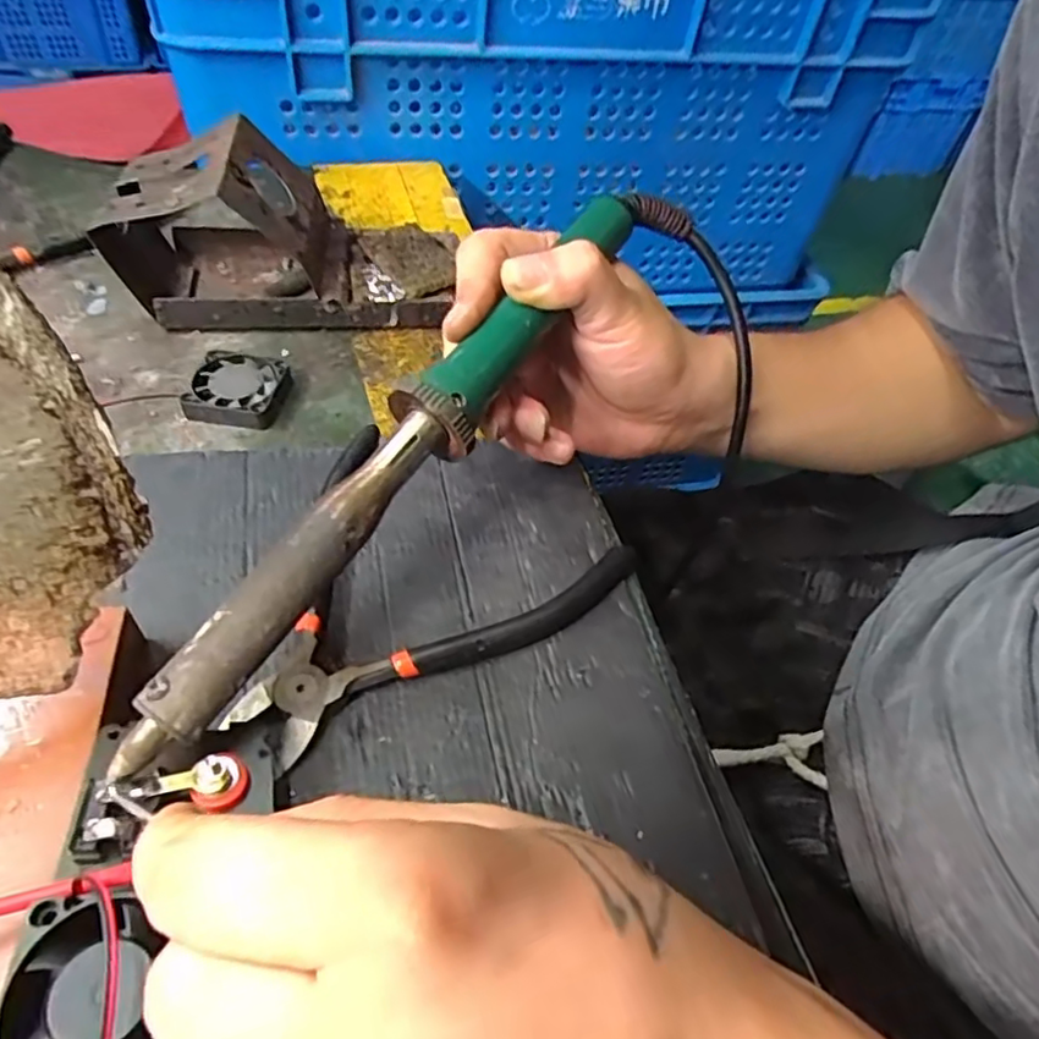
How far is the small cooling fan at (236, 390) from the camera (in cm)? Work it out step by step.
Endpoints: (180, 395), (287, 395)
Physical size ≈ 5.0 cm
Size in the image = 287 − 180 = 107 px
Focal length ≈ 720 px
Depth = focal length × physical size / size in the image = 720 × 5.0 / 107 = 33.6 cm
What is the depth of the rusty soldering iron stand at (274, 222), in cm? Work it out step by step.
Endpoints: (212, 128), (436, 327)
Physical size ≈ 15.4 cm
Size in the image = √((436 − 212)² + (327 − 128)²) = 300 px
Depth = focal length × physical size / size in the image = 720 × 15.4 / 300 = 37.0 cm
